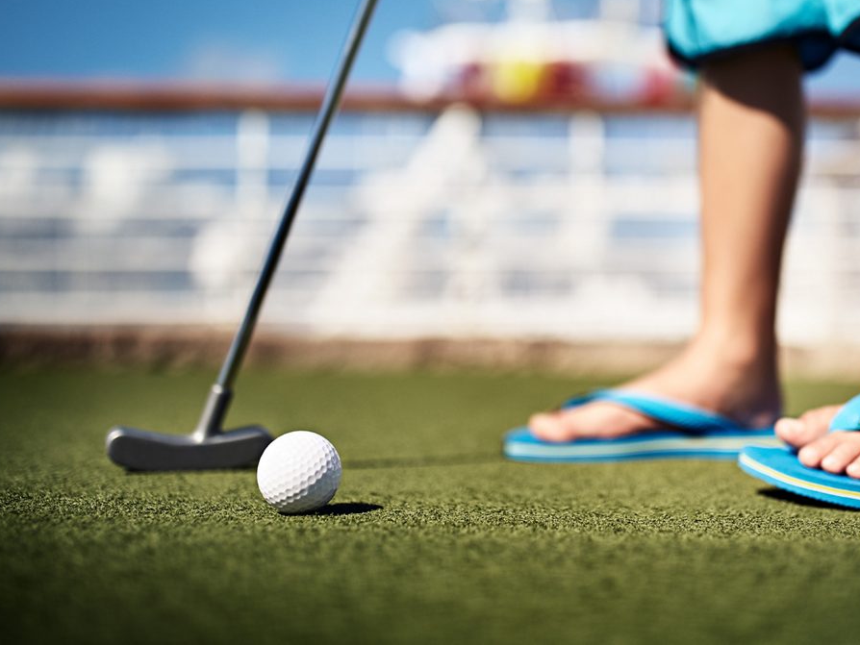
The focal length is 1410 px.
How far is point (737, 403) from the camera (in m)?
0.915
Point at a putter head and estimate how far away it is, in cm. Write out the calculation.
Location: (186, 450)
Endpoints: (106, 451), (269, 443)
Size in the image = sqrt((269 - 106)^2 + (451 - 443)^2) = 163 px
Real size ≈ 9.4 cm
Distance = focal length * real size / size in the image = 1410 * 9.4 / 163 = 81.3 cm
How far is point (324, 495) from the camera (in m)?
0.691
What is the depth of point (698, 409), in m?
0.897
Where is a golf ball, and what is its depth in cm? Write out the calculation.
Location: (299, 472)
Endpoints: (265, 499), (333, 446)
Size in the image = sqrt((333 - 265)^2 + (499 - 446)^2) = 86 px
Real size ≈ 4.2 cm
Distance = focal length * real size / size in the image = 1410 * 4.2 / 86 = 68.9 cm
